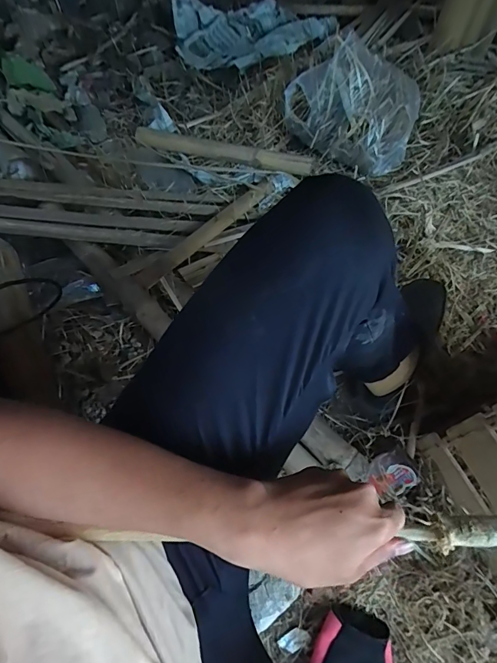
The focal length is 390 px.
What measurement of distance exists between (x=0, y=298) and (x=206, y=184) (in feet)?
1.75

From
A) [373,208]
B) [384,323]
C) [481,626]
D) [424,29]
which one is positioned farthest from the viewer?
[424,29]

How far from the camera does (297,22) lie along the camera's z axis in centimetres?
118.3

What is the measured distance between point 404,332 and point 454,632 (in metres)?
0.41

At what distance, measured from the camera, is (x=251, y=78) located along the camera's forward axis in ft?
3.60

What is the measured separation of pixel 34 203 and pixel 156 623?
0.80 metres

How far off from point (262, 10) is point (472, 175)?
847mm

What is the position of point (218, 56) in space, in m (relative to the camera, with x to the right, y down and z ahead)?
(-0.095, -0.866, 1.210)

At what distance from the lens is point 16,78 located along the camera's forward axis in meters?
1.00

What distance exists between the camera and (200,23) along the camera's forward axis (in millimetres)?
1162

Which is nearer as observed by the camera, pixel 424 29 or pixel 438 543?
pixel 438 543

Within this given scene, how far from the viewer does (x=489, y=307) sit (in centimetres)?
82.8

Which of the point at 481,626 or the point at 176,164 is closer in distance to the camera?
the point at 481,626

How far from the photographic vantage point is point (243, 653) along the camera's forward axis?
0.34 metres

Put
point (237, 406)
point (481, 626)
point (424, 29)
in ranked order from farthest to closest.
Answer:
point (424, 29)
point (481, 626)
point (237, 406)

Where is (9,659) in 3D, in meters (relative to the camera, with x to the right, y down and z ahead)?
(-0.132, 0.181, 0.219)

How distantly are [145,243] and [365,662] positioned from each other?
763 mm

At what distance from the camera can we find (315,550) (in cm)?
27.5

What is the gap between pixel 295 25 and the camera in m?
1.18

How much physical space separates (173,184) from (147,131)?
23.3cm

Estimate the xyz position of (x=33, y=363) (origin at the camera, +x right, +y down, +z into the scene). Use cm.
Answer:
(-37.6, 5.5, 68.5)

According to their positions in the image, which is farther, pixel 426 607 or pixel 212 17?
pixel 212 17

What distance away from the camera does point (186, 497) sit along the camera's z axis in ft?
0.91
